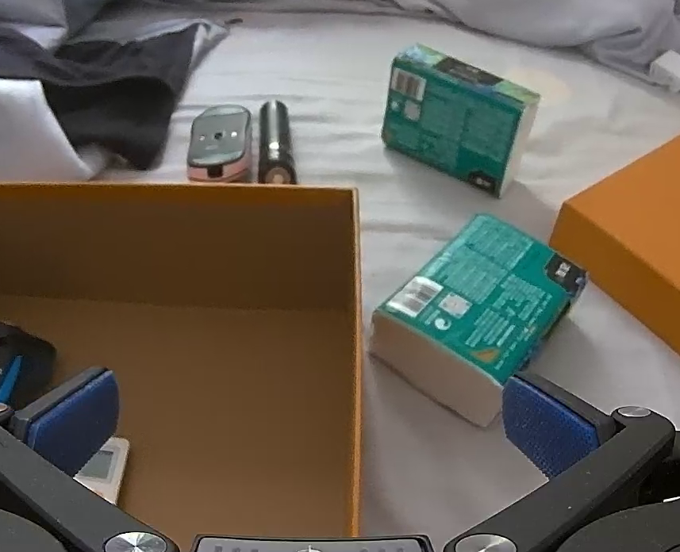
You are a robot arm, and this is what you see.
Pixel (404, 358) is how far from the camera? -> About 38.3 centimetres
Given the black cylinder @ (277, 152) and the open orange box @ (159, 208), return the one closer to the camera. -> The open orange box
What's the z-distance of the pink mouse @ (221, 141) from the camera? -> About 53.4 centimetres
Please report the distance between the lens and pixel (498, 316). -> About 37.1 centimetres
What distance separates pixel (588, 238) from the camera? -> About 45.7 centimetres
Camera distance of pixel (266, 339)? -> About 40.8 centimetres
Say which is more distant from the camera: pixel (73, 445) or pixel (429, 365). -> Pixel (429, 365)
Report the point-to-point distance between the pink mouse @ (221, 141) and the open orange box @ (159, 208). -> About 19.6 centimetres
